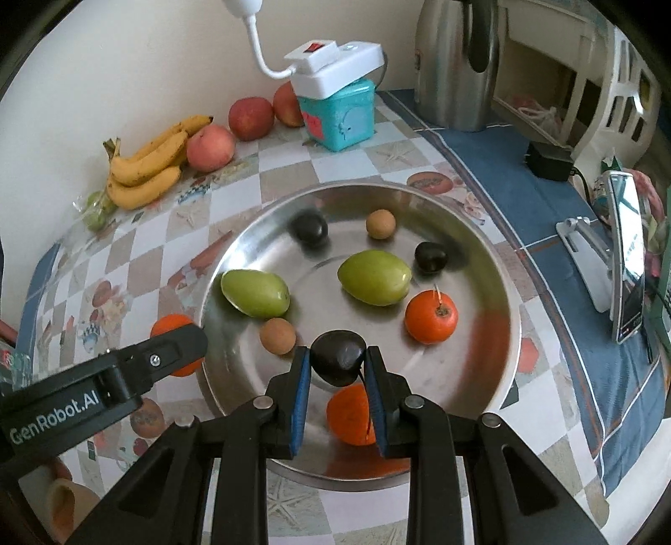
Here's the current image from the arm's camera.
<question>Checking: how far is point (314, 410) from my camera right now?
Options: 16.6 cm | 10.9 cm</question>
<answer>16.6 cm</answer>
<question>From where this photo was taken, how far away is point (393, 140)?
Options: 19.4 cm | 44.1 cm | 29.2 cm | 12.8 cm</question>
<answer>29.2 cm</answer>
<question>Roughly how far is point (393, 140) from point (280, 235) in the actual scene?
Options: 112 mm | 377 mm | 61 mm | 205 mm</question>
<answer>205 mm</answer>
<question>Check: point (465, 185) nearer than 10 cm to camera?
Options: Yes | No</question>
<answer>No</answer>
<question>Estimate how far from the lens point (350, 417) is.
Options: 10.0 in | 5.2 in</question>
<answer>5.2 in</answer>
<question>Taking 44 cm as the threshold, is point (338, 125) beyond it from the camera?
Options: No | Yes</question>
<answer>No</answer>
